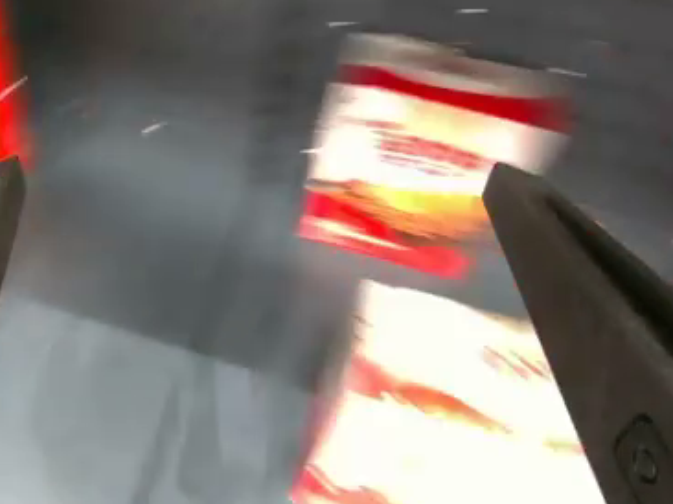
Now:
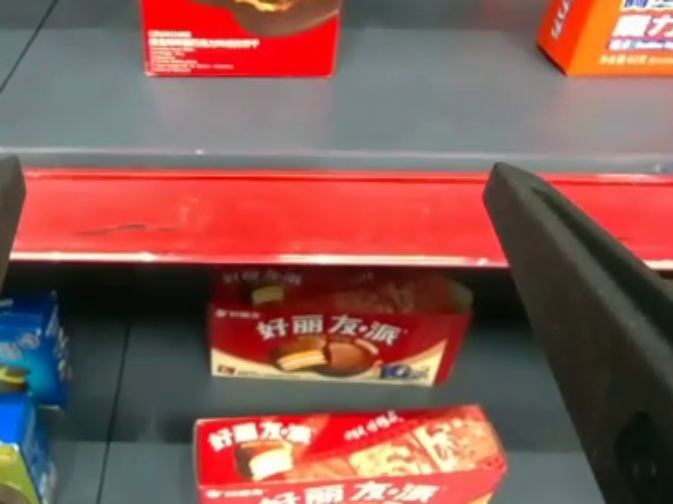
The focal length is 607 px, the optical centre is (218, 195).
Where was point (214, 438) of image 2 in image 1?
out of view
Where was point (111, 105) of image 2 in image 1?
out of view
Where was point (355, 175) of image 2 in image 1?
out of view
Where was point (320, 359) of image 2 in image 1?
out of view
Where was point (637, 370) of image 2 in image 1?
on the gripper
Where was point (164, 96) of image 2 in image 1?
out of view
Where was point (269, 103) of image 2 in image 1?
out of view
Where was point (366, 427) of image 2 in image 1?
out of view
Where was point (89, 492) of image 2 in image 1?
out of view
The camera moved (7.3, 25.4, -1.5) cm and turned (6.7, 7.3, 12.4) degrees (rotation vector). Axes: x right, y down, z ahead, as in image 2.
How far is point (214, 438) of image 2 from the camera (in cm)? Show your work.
Same point in image 1: out of view, so can't triangulate
Estimated depth: about 47.9 cm
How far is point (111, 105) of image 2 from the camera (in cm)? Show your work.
Same point in image 1: out of view, so can't triangulate
Estimated depth: about 29.1 cm
